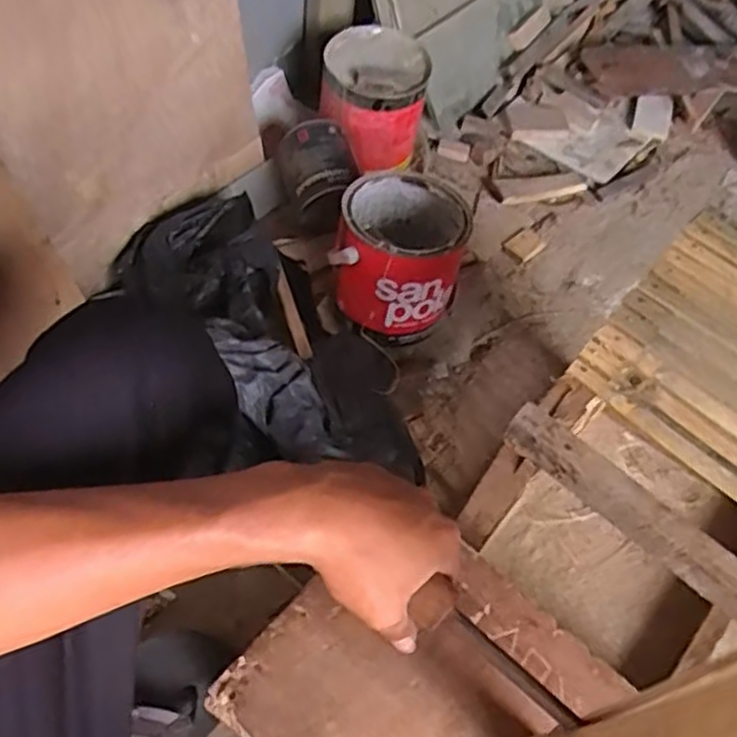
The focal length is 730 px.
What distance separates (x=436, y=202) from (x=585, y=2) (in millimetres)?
721

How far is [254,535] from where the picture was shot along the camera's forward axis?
35.9 cm

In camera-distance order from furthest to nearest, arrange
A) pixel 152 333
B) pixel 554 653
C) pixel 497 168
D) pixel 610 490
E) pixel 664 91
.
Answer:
1. pixel 664 91
2. pixel 497 168
3. pixel 554 653
4. pixel 610 490
5. pixel 152 333

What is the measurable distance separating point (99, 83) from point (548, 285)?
0.630m

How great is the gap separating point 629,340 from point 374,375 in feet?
1.153

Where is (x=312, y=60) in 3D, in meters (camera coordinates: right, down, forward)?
(-0.087, -0.477, 1.131)

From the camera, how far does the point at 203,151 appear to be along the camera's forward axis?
3.128ft

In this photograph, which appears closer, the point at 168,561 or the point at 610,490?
the point at 168,561

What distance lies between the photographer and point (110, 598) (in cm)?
35.2

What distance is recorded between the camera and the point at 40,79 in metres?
0.718

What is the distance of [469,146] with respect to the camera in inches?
46.25

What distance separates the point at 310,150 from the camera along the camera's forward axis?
977 millimetres

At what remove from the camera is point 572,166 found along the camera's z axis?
1176 mm

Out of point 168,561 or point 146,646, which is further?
point 146,646

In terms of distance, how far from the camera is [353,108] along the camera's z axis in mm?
1017

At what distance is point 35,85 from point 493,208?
2.118ft

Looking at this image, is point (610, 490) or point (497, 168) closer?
point (610, 490)

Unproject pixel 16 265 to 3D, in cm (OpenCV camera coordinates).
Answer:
(-38.0, -11.1, 77.4)

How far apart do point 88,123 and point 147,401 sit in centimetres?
51.6

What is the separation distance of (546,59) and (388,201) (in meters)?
0.560

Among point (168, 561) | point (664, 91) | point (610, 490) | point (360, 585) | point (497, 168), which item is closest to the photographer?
point (168, 561)

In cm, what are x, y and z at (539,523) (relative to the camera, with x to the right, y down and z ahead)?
(19.0, 17.3, 82.4)

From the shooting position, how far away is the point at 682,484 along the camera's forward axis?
87.4 cm
